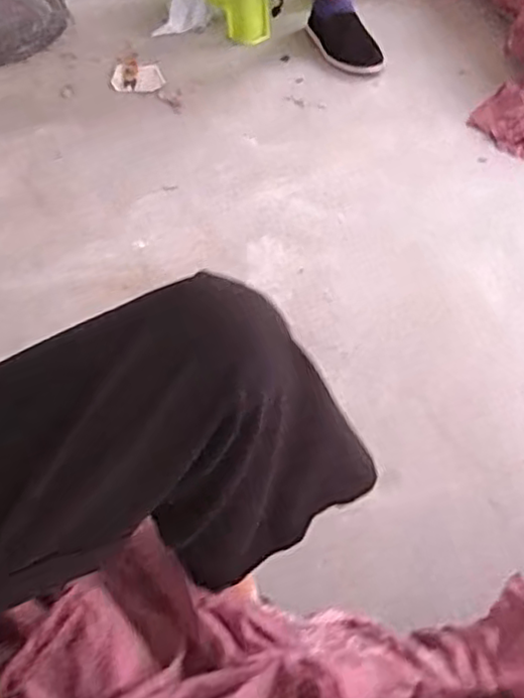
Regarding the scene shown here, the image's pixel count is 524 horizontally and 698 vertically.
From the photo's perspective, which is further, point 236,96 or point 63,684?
point 236,96

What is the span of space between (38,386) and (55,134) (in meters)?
0.942

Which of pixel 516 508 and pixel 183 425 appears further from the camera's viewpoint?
pixel 516 508

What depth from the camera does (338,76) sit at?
1.273m

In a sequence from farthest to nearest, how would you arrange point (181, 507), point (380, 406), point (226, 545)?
1. point (380, 406)
2. point (226, 545)
3. point (181, 507)

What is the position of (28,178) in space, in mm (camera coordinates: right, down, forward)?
(-415, -302, 1113)

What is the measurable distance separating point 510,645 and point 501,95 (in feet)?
3.257

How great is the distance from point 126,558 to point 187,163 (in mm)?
724

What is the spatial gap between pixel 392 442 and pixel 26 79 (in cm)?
104.7

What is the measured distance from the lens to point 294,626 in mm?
604

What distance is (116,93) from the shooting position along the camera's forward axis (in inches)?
51.16

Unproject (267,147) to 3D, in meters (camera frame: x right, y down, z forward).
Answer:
(0.011, -0.372, 1.169)

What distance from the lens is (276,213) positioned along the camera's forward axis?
1065mm

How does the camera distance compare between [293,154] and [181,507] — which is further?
[293,154]

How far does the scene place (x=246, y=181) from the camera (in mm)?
1106

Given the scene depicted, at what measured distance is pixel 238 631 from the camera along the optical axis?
569 mm

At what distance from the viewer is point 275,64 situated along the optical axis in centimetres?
133.1

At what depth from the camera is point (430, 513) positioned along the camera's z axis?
80.0cm

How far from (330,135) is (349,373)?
48.9 centimetres

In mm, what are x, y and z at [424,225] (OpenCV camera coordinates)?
(252, -201, 1040)

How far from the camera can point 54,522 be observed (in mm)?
441

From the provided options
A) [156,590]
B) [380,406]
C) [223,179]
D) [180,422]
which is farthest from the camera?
[223,179]

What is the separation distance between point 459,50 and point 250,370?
119.2 centimetres
